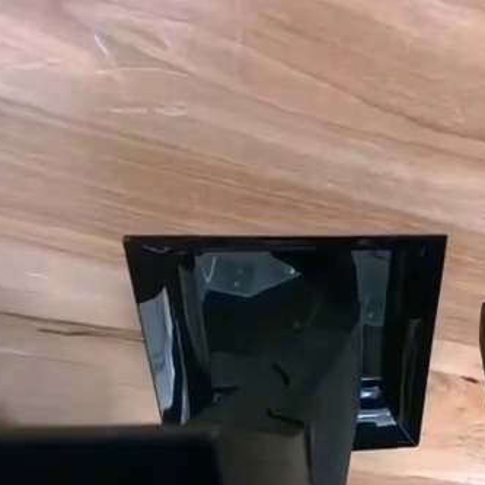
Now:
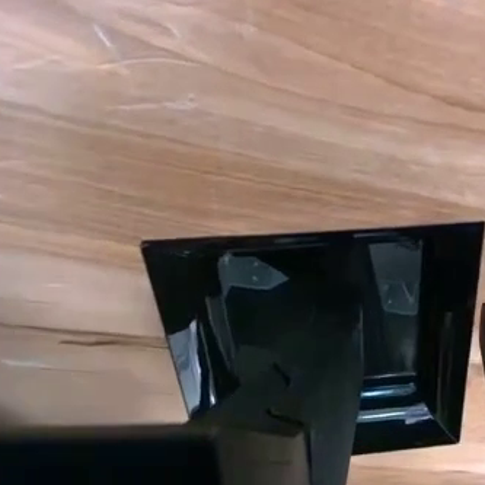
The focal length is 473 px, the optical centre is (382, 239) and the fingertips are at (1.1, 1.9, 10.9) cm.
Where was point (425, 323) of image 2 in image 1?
[390, 329]
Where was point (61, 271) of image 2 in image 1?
[45, 262]
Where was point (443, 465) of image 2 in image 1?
[403, 470]
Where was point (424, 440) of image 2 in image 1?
[391, 442]
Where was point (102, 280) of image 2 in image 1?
[84, 272]
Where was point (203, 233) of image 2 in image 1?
[183, 232]
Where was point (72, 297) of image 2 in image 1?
[53, 288]
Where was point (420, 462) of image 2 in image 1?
[381, 466]
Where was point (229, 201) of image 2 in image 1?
[210, 204]
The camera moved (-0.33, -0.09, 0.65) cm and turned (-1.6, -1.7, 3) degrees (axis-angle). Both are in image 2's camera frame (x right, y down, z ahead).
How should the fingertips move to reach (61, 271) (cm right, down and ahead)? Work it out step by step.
Same point in image 1: (45, 262)
Lens distortion: small
With the camera's turn undone = (45, 262) rotated by (1.6, 1.7, -3) degrees = (67, 265)
Disparity in x = 67 - 61 = 6 px, too small to triangulate
Depth ≈ 9.6 cm
Right of the camera = (x - centre x) · depth / focal length = (61 - 382) · 9.6 / 473 = -6.5 cm
Down from the camera = (y - centre y) · depth / focal length = (271 - 239) · 9.6 / 473 = 0.6 cm
Offset = (right, down, depth) - fingertips = (-6.5, 0.6, 9.6) - (1.1, 1.9, 10.9) = (-7.6, -1.3, -1.3) cm
Between the fingers? no
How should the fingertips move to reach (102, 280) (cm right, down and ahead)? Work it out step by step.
Same point in image 1: (84, 272)
Lens distortion: small
With the camera's turn undone = (84, 272) rotated by (1.6, 1.7, -3) degrees = (106, 273)
Disparity in y = 273 - 280 = -7 px, too small to triangulate
Depth ≈ 9.8 cm
Right of the camera = (x - centre x) · depth / focal length = (102 - 382) · 9.8 / 473 = -5.8 cm
Down from the camera = (y - centre y) · depth / focal length = (280 - 239) · 9.8 / 473 = 0.8 cm
Offset = (right, down, depth) - fingertips = (-5.8, 0.8, 9.8) - (1.1, 1.9, 10.9) = (-6.9, -1.1, -1.1) cm
Between the fingers? no
